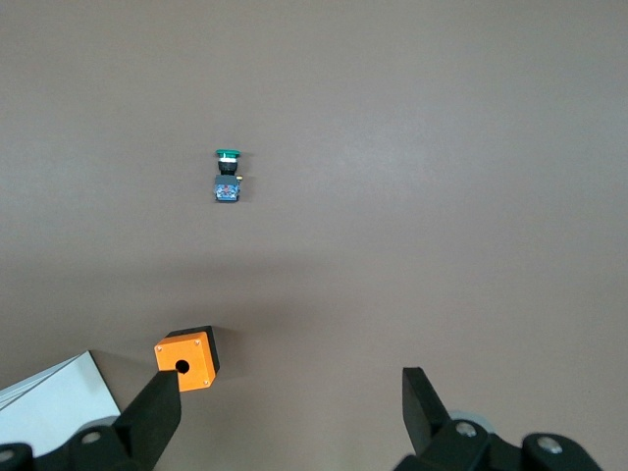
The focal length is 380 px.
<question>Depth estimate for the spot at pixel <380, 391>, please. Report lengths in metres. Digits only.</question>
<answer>0.646</answer>
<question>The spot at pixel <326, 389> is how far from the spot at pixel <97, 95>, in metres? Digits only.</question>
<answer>0.605</answer>
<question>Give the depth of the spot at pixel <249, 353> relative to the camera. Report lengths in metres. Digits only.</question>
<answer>0.639</answer>
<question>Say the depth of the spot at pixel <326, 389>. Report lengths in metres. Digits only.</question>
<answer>0.646</answer>
